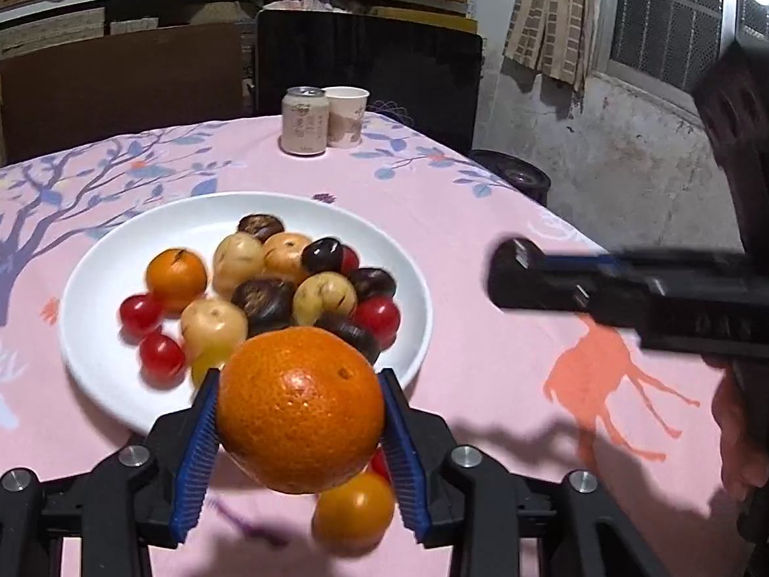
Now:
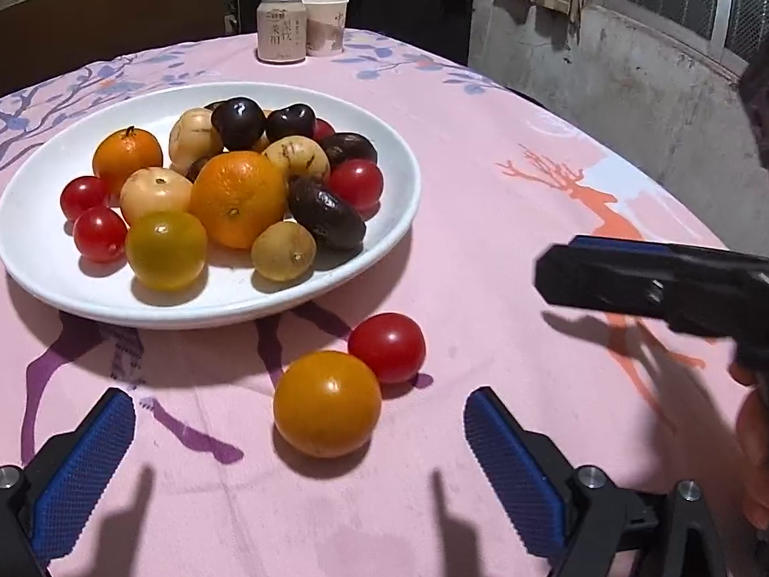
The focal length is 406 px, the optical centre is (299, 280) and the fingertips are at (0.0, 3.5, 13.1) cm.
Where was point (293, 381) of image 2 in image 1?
[333, 498]
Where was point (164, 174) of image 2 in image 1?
[218, 305]
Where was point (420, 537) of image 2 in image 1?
out of view
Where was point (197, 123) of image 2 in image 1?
[239, 251]
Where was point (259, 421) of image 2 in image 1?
[302, 518]
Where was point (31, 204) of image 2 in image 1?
[86, 307]
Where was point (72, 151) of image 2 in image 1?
[119, 256]
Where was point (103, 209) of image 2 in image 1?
[161, 330]
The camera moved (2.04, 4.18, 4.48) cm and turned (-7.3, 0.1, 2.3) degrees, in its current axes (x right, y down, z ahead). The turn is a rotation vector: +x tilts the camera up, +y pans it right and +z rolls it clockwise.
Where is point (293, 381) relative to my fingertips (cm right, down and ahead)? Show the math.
In image 1: (333, 498)
Lens distortion: too large to triangulate
Estimated depth ≈ 12.7 cm
Right of the camera = (x − centre x) × depth ÷ focal length = (293 − 299) × 12.7 ÷ 406 = -0.2 cm
Down from the camera = (y − centre y) × depth ÷ focal length = (381 − 280) × 12.7 ÷ 406 = 3.2 cm
From the fingertips = (right, down, depth) − fingertips = (-0.2, 3.2, 12.7) − (0.0, 3.5, 13.1) = (-0.2, -0.3, -0.4) cm
Is that point where the fingertips would close? yes
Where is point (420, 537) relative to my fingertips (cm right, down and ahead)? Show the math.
In image 1: out of view, so can't triangulate
Estimated depth ≈ 11.6 cm
Right of the camera ≈ 4.2 cm
Down from the camera ≈ 9.0 cm
From the fingertips = (right, down, depth) − fingertips = (4.2, 9.0, 11.6) − (0.0, 3.5, 13.1) = (4.2, 5.5, -1.5) cm
Is that point where the fingertips would close? no
